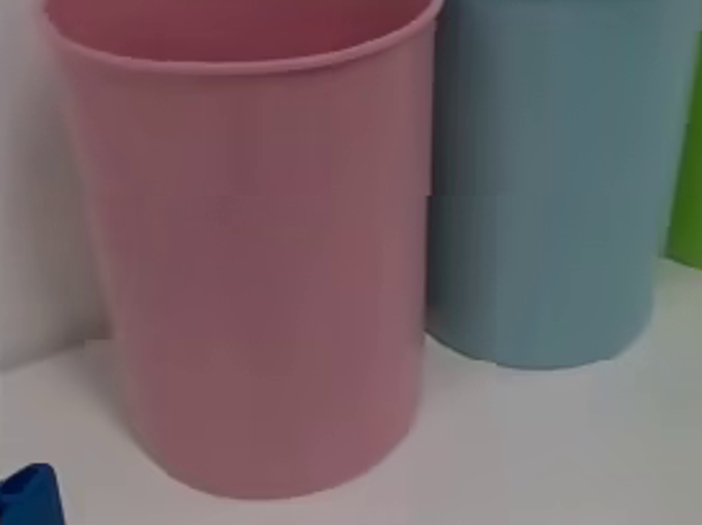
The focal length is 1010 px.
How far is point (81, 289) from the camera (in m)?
0.55
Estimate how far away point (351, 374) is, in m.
0.45
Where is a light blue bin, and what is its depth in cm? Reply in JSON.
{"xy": [564, 60], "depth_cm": 45.7}
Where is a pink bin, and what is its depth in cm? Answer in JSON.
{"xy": [255, 163], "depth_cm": 37.7}
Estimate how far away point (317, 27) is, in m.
0.50
